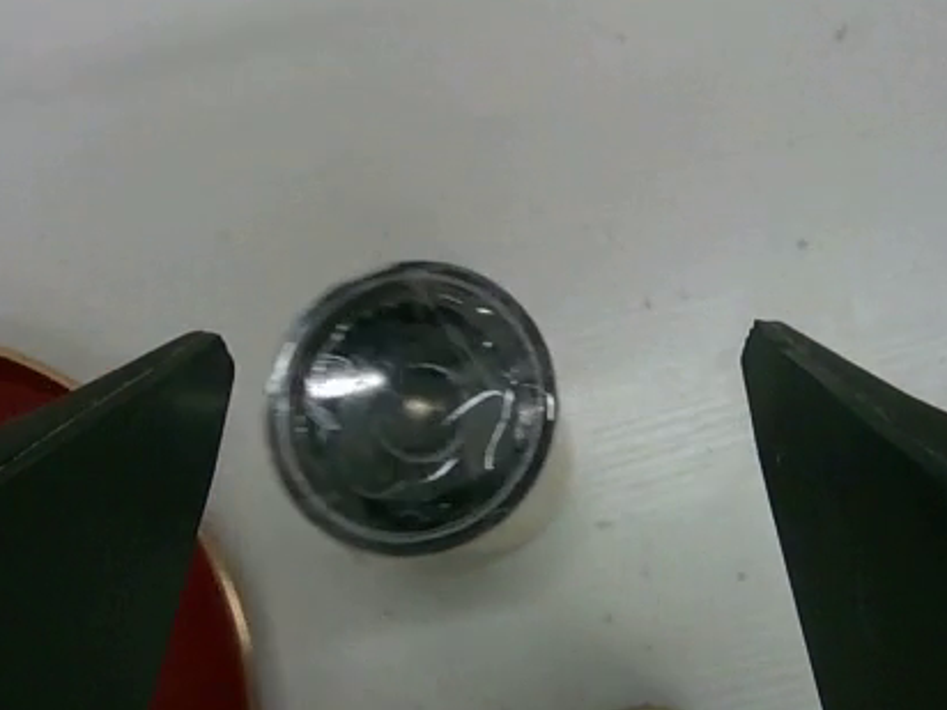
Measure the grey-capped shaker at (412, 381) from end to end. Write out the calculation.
Actual size ≈ 6.2 cm
Endpoints: (412, 263), (412, 554)
Size in pixels = 554 - 263 = 291 px
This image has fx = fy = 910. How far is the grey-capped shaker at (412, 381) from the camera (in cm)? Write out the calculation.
Depth = focal length · actual size / size in pixels = 910 · 6.2 / 291 = 19.4 cm
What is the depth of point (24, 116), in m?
0.375
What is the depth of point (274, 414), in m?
0.192
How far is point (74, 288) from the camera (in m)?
0.347
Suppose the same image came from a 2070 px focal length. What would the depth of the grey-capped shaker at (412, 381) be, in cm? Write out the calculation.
Depth = focal length · actual size / size in pixels = 2070 · 6.2 / 291 = 44.1 cm
